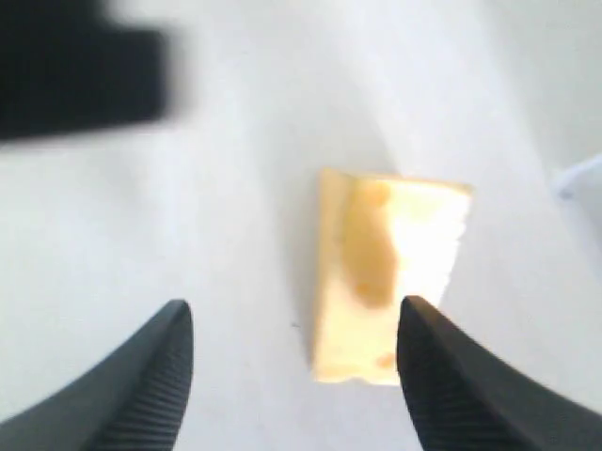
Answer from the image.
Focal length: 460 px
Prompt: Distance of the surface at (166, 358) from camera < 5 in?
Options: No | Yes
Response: Yes

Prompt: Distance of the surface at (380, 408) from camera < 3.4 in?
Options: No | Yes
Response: No

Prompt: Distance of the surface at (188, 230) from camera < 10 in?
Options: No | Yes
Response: Yes

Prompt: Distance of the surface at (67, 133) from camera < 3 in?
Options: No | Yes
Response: No

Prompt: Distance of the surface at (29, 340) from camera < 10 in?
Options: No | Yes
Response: Yes

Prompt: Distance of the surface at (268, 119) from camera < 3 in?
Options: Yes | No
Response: No

